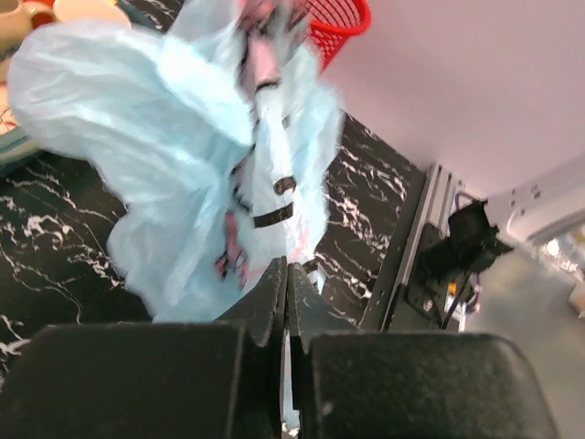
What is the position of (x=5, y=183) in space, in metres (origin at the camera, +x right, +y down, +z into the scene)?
(-0.313, -0.043, 0.384)

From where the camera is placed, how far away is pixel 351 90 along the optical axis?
2.626 feet

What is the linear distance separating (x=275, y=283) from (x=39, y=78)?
0.143 meters

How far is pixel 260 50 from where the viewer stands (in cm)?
16.1

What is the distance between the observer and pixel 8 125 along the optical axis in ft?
1.310

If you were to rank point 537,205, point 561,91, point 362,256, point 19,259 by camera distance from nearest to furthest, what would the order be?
point 19,259
point 537,205
point 362,256
point 561,91

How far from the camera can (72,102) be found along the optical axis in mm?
158

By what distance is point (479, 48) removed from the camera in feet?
2.152

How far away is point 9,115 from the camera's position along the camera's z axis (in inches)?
16.01

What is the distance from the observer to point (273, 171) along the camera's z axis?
0.151 m

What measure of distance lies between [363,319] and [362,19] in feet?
1.434

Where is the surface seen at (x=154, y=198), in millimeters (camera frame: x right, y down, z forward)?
(-70, -12, 180)

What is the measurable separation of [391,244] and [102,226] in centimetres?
44.0

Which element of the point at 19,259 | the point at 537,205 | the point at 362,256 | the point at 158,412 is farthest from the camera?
the point at 362,256

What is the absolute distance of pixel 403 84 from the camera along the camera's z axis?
74.8 cm

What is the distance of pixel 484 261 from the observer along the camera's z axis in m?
0.502

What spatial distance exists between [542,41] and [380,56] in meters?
0.281

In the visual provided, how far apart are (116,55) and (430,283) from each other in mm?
549

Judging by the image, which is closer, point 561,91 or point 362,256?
point 362,256

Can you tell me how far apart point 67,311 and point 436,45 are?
0.736 m

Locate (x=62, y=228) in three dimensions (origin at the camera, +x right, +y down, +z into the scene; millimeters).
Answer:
(-252, 6, 385)

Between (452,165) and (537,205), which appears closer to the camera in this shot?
(537,205)

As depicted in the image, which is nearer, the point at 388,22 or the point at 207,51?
the point at 207,51
